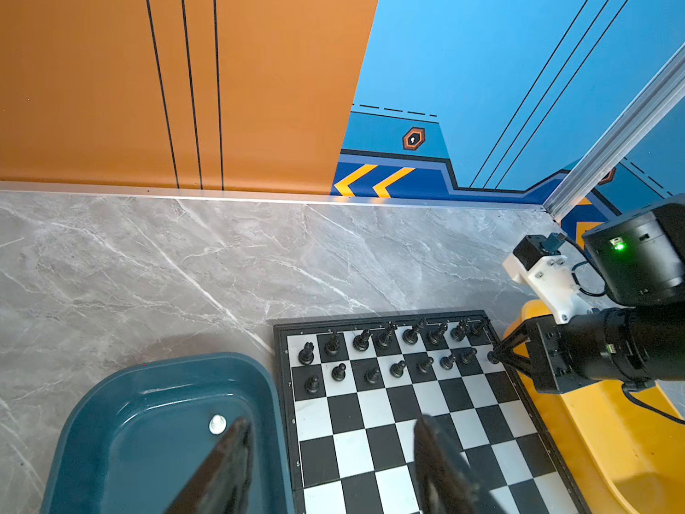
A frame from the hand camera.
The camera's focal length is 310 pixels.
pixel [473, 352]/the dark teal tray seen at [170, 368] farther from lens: Pixel [473, 352].
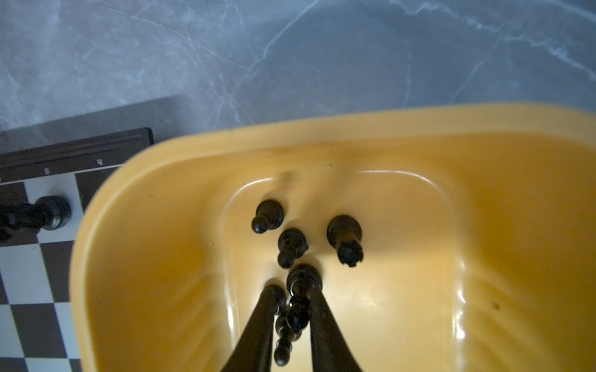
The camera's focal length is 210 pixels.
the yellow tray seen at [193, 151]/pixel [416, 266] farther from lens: Pixel [416, 266].
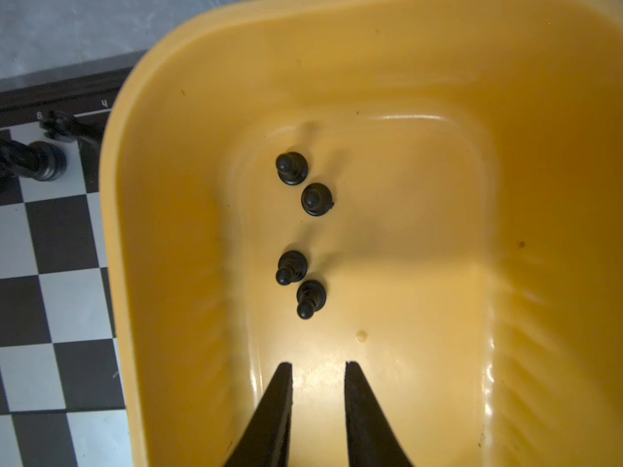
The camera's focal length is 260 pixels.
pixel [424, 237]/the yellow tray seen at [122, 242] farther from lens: Pixel [424, 237].
